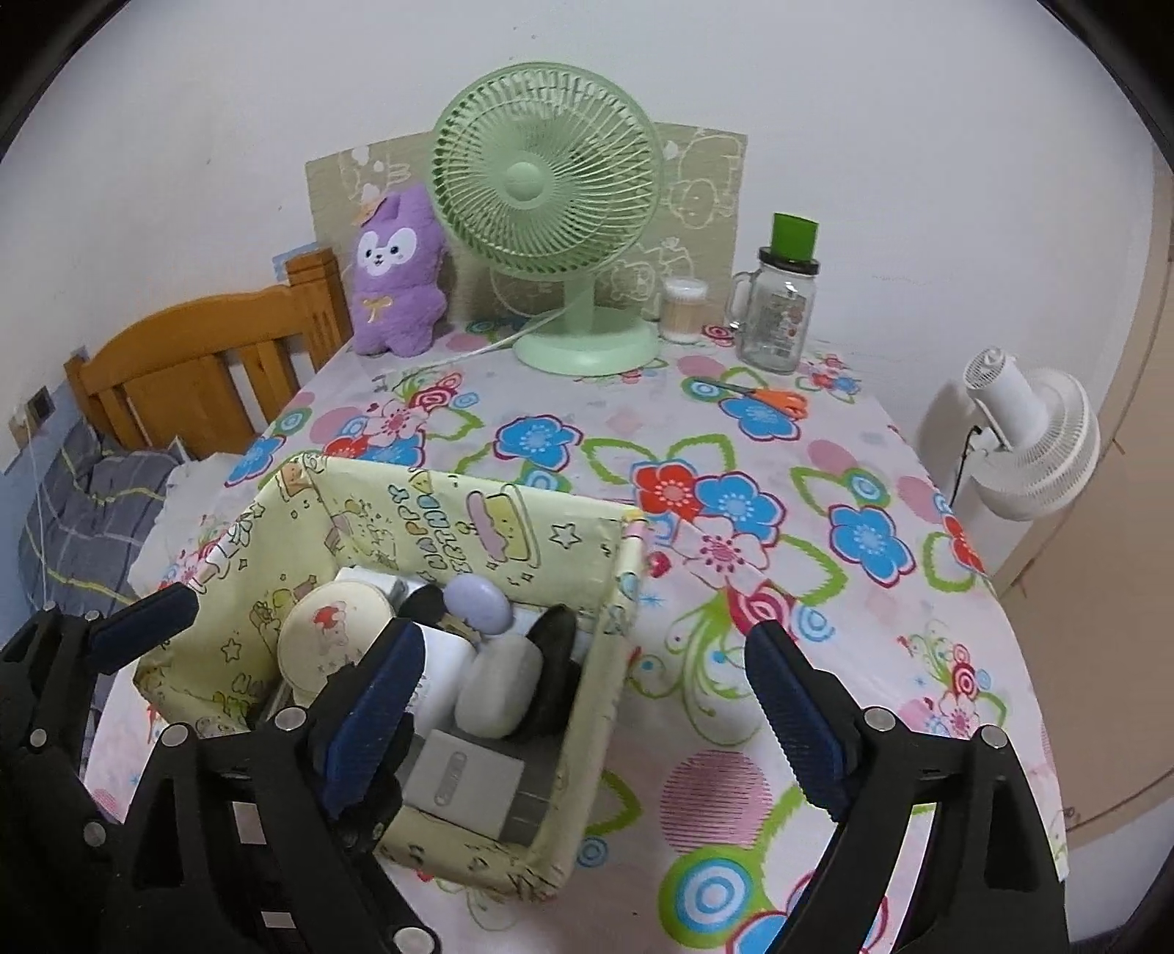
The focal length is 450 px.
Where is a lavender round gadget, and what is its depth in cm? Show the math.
Position in the image: (475, 601)
Edges: (449, 582), (511, 624)
Size in the image = √((511 - 449)² + (624 - 582)²) = 75 px
Real size ≈ 4.0 cm
Distance from the camera = focal length · real size / size in the image = 450 · 4.0 / 75 = 24.0 cm
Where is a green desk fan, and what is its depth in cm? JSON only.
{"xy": [544, 177], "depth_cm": 29.2}
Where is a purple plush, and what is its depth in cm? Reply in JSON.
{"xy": [397, 303], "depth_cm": 47.3}
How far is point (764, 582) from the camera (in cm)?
27.1
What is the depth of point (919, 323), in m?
0.54
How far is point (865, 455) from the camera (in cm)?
37.4
